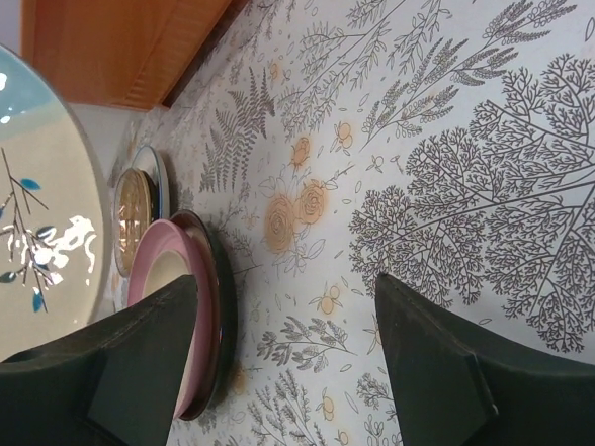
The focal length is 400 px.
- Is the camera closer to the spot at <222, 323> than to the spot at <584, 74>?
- no
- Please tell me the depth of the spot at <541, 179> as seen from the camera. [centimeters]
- Estimated at 14.9 centimetres.
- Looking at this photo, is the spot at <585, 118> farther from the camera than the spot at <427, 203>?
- no
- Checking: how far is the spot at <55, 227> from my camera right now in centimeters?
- Maybe 21.3 centimetres.
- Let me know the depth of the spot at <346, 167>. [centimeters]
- Depth: 23.8 centimetres.
